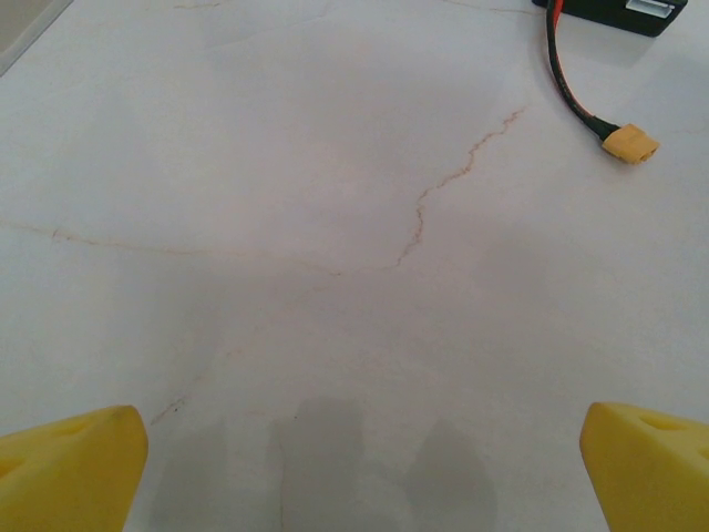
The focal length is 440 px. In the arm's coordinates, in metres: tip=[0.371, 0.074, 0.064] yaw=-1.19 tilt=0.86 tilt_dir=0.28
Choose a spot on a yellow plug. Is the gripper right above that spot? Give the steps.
Yellow plug: pixel (628, 143)
Where the gripper would land: (345, 435)
Error right in the image ≈ 0.117 m
Error up in the image ≈ 0.112 m
Image right, in the arm's axes = (cos(yaw), sin(yaw)) = (cos(-1.19), sin(-1.19)) = (0.372, -0.928)
Image up, in the arm's axes = (-sin(yaw), cos(yaw)) = (0.928, 0.372)
Move = error right × image right + error up × image up = 0.117 × (0.372, -0.928) + 0.112 × (0.928, 0.372) = (0.147, -0.067) m
Goal = tip + move = (0.371, 0.074) + (0.147, -0.067) = (0.518, 0.007) m
Length of the move = √(0.147² + (-0.067)²) = 0.162 m
Lined up (within 0.02 m)? 0.162 ≥ 0.02, so no
